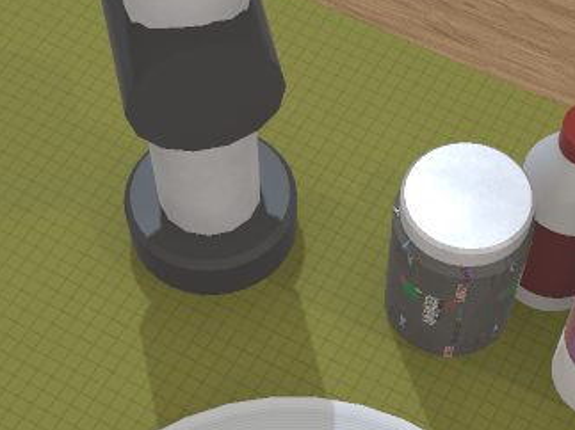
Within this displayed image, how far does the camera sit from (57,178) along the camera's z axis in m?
0.76

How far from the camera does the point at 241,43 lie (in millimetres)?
555

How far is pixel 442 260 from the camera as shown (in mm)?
608

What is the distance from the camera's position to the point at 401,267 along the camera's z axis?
0.64m

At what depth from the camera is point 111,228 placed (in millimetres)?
738
